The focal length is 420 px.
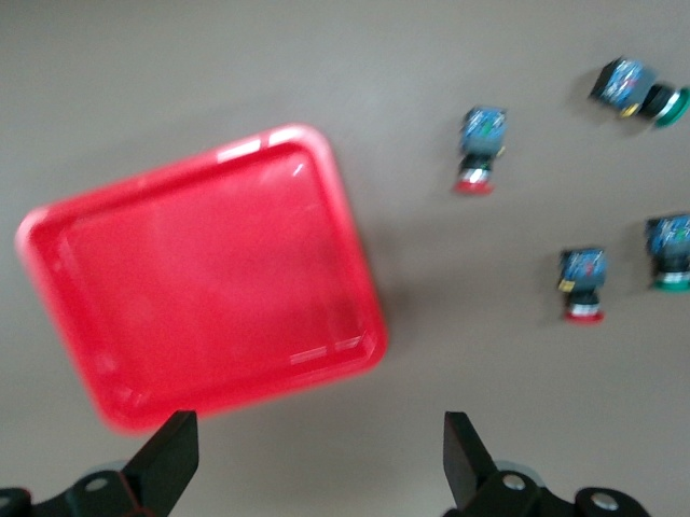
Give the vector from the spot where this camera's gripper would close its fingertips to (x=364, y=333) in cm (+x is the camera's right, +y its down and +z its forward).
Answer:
(2.9, 1.6, 30.1)

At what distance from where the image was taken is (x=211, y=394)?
47.0cm

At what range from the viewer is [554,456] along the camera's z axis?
50.0 cm

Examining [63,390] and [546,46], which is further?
[63,390]

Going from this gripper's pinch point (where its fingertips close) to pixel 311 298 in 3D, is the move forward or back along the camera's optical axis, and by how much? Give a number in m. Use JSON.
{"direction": "forward", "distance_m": 0.295}

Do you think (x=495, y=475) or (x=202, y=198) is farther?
(x=202, y=198)

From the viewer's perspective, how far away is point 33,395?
0.491 m

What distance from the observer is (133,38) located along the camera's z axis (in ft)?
1.334

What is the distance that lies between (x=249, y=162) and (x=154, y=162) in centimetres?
10.2

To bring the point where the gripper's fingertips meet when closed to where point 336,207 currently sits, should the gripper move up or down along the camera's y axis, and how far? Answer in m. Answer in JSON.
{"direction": "up", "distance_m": 0.117}

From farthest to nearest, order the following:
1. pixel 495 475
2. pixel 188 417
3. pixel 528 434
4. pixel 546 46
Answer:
pixel 528 434 → pixel 546 46 → pixel 188 417 → pixel 495 475

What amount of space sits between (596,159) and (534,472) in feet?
1.215

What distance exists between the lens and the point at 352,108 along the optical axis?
41.9 centimetres

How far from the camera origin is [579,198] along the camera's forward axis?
438 mm

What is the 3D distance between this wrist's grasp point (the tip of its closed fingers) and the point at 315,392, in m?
0.335

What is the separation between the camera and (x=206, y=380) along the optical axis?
1.583ft

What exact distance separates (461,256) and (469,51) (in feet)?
0.677

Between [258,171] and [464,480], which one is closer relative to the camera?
[464,480]

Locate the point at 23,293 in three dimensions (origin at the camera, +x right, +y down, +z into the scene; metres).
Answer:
(-0.364, 0.034, 0.464)

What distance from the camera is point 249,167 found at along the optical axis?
0.430 m

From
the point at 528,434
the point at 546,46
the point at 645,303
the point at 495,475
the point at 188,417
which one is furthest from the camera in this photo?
the point at 528,434

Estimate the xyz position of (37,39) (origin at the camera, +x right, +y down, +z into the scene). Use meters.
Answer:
(-0.305, -0.220, 0.408)

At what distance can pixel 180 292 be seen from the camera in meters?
0.460

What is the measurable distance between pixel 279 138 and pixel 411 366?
0.286 meters

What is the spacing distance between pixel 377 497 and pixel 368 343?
0.697 feet

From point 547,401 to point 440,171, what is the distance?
0.296 metres

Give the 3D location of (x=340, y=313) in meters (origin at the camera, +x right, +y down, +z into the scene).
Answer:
(-0.009, 0.056, 0.462)
